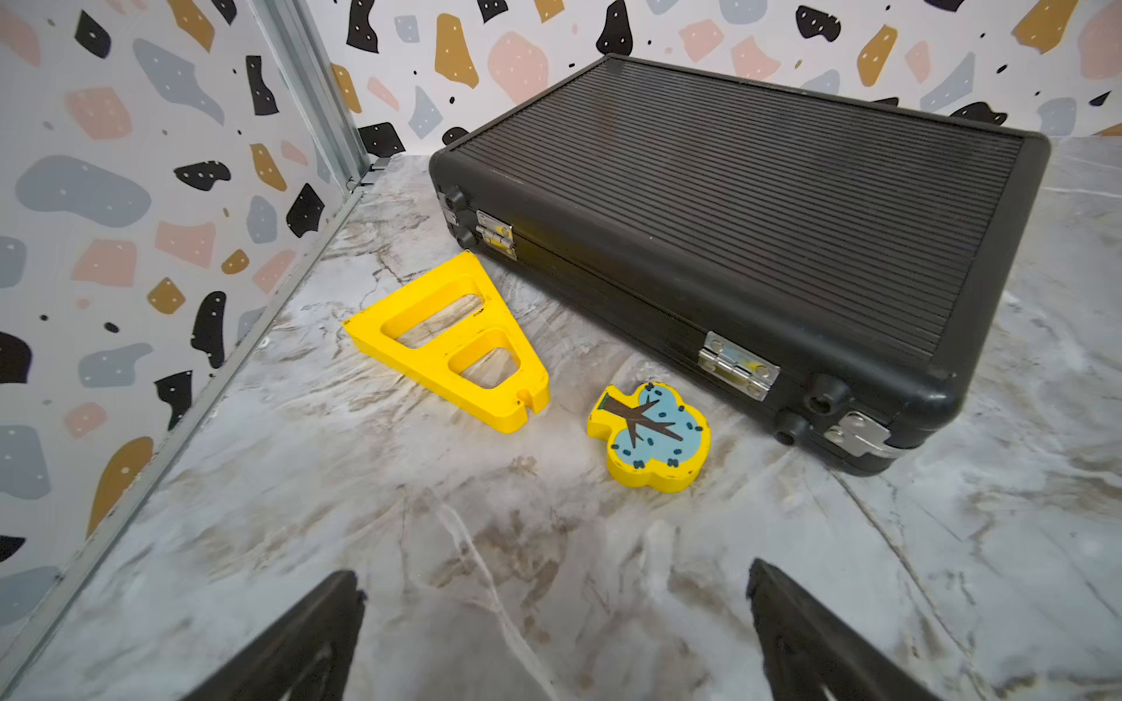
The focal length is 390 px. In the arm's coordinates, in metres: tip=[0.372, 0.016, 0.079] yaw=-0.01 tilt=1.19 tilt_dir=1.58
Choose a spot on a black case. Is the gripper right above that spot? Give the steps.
Black case: at (800, 222)
Where the gripper would land: (568, 641)
Error right in the image: about 0.122 m
Error up in the image: about 0.150 m
Image right, in the arm's axes = (cos(yaw), sin(yaw)) = (cos(-0.01), sin(-0.01)) = (1.000, -0.010)
Image up, in the arm's axes = (-sin(yaw), cos(yaw)) = (0.010, 1.000)
Move = error right * image right + error up * image up = 0.122 * (1.000, -0.010) + 0.150 * (0.010, 1.000) = (0.123, 0.149) m
Target = tip + move = (0.372, 0.016) + (0.123, 0.149) = (0.495, 0.165) m
Distance to move = sqrt(0.123^2 + 0.149^2) = 0.193 m
Lined up (within 0.02 m)? 0.193 >= 0.02, so no
